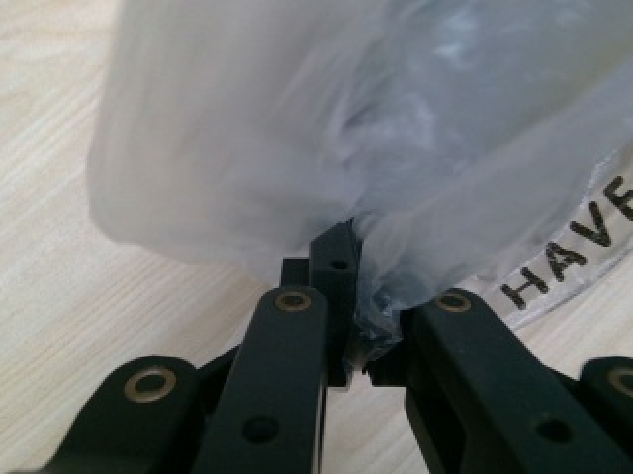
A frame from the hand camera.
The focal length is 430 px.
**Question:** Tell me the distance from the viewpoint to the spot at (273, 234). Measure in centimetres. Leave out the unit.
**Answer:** 14.0

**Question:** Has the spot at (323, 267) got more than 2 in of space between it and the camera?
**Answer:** Yes

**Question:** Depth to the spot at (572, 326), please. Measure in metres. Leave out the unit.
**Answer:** 0.154

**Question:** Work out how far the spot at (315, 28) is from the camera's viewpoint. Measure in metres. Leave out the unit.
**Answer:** 0.156

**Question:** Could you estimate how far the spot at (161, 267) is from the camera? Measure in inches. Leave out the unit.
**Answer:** 5.7

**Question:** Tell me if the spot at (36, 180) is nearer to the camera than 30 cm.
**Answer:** Yes

